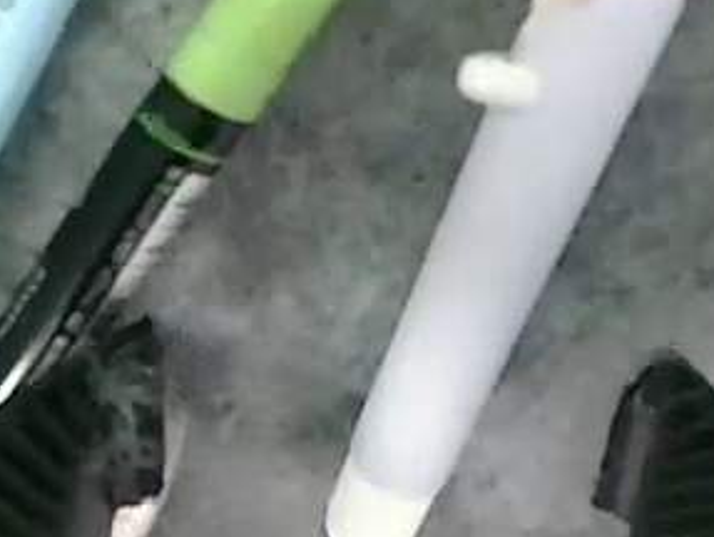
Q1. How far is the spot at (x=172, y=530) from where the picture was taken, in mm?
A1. 154 millimeters

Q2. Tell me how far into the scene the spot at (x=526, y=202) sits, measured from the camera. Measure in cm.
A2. 11.3 centimeters

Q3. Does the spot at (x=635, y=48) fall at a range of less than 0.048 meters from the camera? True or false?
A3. false

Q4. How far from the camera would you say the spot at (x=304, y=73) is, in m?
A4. 0.113 meters

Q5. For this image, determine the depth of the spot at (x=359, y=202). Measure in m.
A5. 0.123 meters

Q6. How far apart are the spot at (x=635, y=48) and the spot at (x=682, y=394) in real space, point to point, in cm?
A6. 3.7 centimeters

